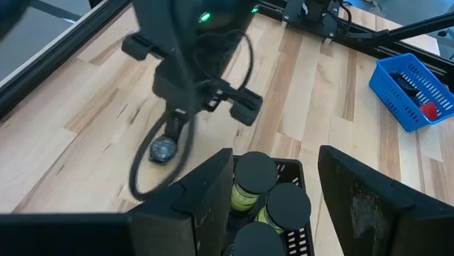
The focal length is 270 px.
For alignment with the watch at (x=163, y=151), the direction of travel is left.
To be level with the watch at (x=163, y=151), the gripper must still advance 22 cm.
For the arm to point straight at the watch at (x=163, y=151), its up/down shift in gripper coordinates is 12 cm down.
